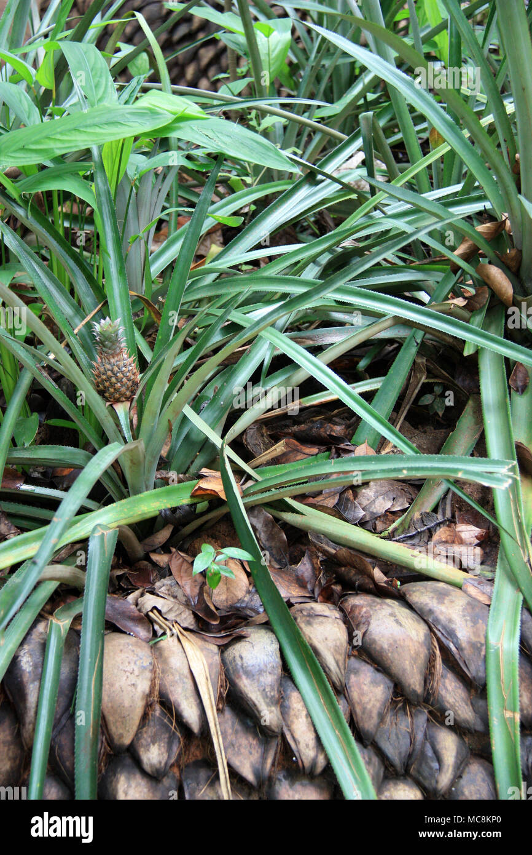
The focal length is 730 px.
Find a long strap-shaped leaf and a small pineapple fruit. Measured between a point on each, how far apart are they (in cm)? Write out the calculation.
Long strap-shaped leaf: at (302, 661), depth ≈ 93.1 cm
Small pineapple fruit: at (113, 363), depth ≈ 101.9 cm
Gap in the image plane ≈ 46.3 cm
Depth gap = 101.9 − 93.1 = 8.8 cm
Total distance = √(gap in the image plane² + depth gap²) = √(46.3² + 8.8²) = 47.1 cm
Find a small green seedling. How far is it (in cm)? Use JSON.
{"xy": [215, 563], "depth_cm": 100.7}
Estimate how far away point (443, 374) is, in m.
1.342
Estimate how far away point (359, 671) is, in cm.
99.4
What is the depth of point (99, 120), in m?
0.907
